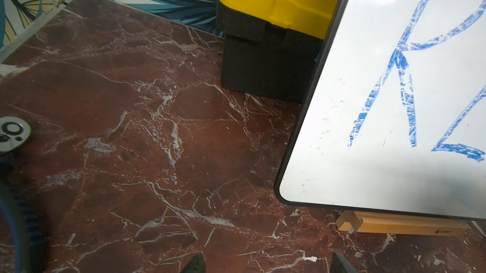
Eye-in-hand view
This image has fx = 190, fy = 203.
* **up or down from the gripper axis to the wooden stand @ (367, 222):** Down.
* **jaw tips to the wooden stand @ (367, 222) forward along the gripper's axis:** 0.104 metres.
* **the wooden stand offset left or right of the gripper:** Right 0.119 metres.
